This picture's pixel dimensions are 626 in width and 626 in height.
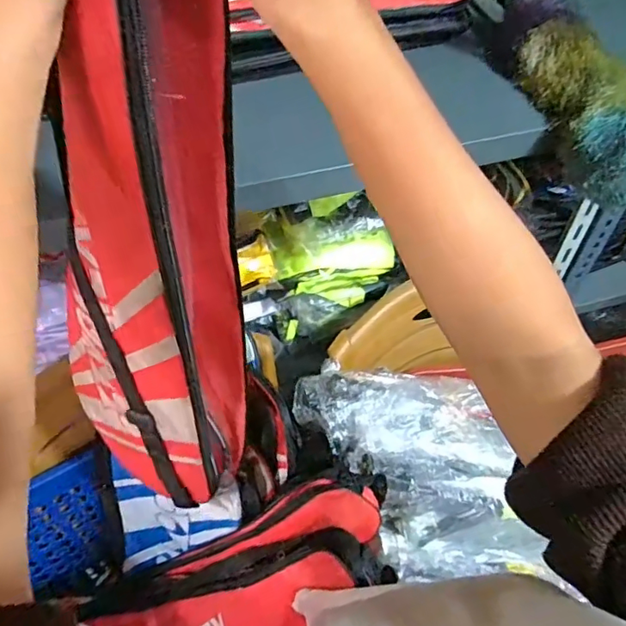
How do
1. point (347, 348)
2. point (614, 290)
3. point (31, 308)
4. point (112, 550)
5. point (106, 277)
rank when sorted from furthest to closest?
1. point (614, 290)
2. point (112, 550)
3. point (347, 348)
4. point (106, 277)
5. point (31, 308)

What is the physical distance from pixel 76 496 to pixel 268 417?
1.204 ft

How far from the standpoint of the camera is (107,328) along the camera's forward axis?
40.7 centimetres

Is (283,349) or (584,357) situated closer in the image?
(584,357)

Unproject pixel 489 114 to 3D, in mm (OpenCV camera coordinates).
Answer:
(215, -241, 593)

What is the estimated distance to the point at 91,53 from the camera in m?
0.23

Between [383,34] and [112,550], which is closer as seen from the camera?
[383,34]

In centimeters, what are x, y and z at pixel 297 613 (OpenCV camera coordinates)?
(-1.4, 32.6, 58.4)

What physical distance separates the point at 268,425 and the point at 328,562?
16.7 cm

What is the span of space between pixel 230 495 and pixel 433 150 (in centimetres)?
50.5

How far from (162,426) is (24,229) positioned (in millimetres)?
287

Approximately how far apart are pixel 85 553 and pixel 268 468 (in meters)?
0.41

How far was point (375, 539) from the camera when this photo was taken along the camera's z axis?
0.57 metres

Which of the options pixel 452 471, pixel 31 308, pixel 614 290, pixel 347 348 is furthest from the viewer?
pixel 614 290

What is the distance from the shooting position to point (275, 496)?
635mm

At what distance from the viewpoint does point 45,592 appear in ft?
2.63

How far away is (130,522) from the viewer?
2.585 feet

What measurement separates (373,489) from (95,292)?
385 millimetres

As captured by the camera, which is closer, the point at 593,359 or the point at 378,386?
the point at 593,359

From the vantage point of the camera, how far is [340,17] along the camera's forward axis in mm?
200

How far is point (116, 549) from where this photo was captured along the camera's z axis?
34.17 inches

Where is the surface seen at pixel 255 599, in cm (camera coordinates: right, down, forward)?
(-6.5, 33.7, 63.5)

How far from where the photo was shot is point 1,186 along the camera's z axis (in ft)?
0.72
